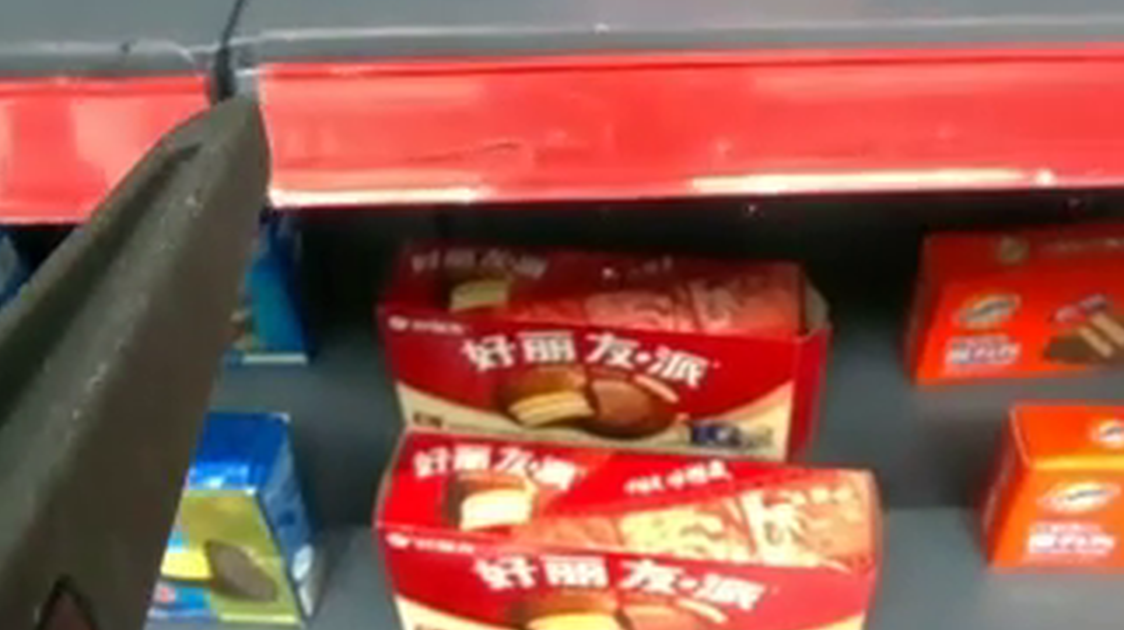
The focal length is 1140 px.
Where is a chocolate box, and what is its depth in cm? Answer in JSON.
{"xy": [579, 348], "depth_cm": 62.6}
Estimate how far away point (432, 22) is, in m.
0.324
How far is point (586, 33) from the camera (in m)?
0.321
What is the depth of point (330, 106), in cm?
31.7
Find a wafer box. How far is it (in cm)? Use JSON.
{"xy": [1122, 491], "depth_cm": 57.2}
